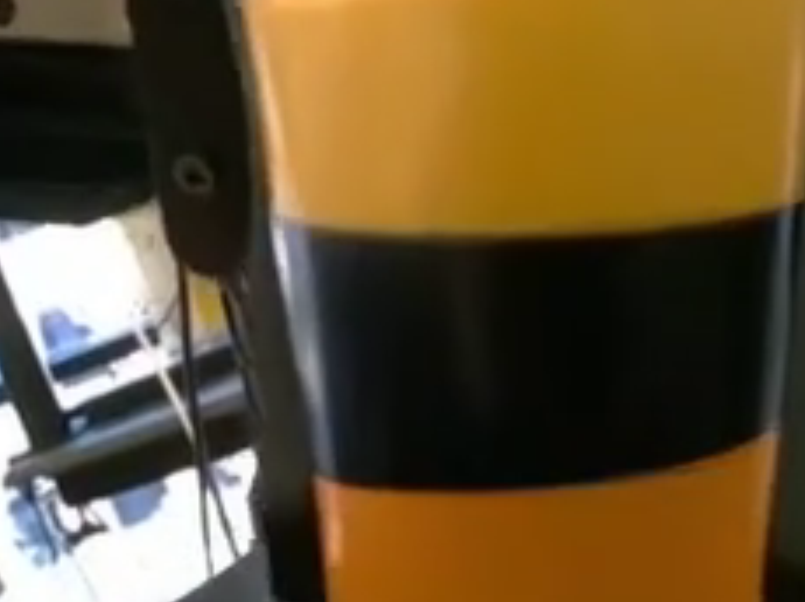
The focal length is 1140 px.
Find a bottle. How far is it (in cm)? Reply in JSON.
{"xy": [540, 22], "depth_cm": 5.4}
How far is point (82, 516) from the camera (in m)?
1.18
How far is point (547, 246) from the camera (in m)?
0.06
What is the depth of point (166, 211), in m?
0.14
